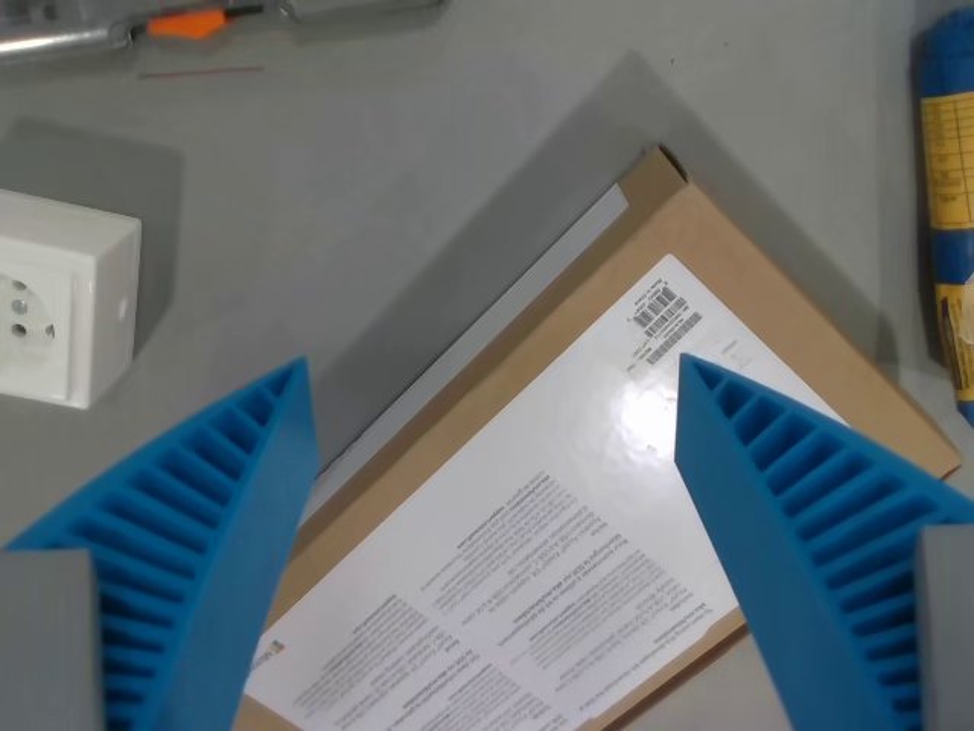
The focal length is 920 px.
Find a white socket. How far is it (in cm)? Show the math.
Position in the image: (61, 297)
Opposite edges: (60, 406), (72, 204)
Span in pixels = √((72 − 60)² + (406 − 204)²) = 202 px
Physical span ≈ 7.6 cm
Depth = focal length × physical span ÷ span in pixels = 920 × 7.6 ÷ 202 = 34.6 cm
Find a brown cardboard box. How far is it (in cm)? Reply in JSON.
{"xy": [655, 259], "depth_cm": 30.2}
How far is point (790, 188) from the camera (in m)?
0.354
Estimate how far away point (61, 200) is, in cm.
35.2
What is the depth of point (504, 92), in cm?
33.7
